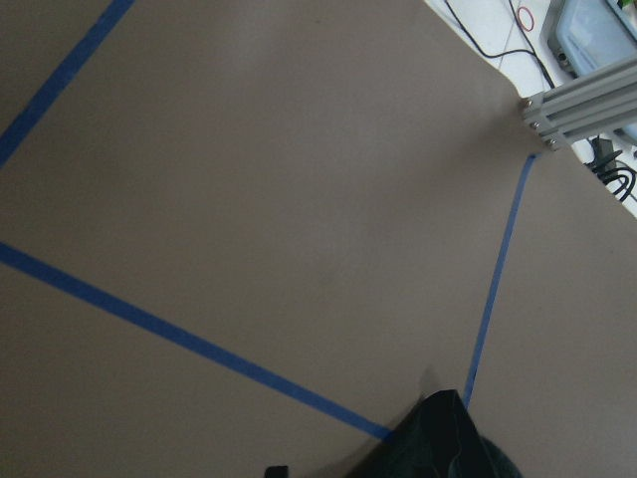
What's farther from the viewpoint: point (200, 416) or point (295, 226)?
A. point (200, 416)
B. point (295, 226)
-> B
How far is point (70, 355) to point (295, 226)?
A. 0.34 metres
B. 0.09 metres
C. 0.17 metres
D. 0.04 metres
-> C
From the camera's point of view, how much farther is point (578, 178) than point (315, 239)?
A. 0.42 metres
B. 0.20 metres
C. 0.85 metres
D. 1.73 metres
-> B
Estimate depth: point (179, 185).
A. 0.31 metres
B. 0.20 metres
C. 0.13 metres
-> A
